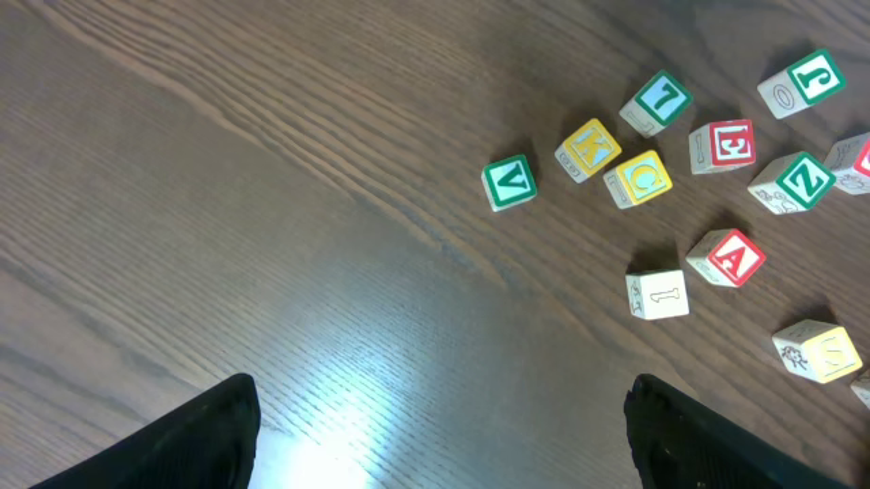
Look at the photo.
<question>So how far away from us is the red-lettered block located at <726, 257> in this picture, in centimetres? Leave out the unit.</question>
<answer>29.5</answer>
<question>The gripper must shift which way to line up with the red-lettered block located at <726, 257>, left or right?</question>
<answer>right</answer>
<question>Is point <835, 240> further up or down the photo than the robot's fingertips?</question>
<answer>up</answer>
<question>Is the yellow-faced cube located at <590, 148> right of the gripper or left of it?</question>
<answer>right</answer>
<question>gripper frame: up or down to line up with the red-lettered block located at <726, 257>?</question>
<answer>down</answer>
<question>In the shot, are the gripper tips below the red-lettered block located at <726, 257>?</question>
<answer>yes</answer>
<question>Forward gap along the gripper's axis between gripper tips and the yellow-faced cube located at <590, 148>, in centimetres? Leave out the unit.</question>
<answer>23.0</answer>
